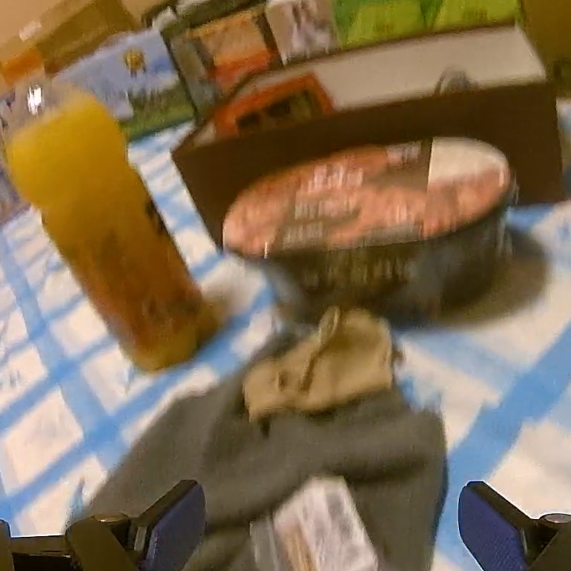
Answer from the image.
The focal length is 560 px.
Seen from the camera, the grey cloth lies at a depth of 30.6 centimeters.
Taking its longest dimension, the beige pouch measures about 10.2 centimeters.
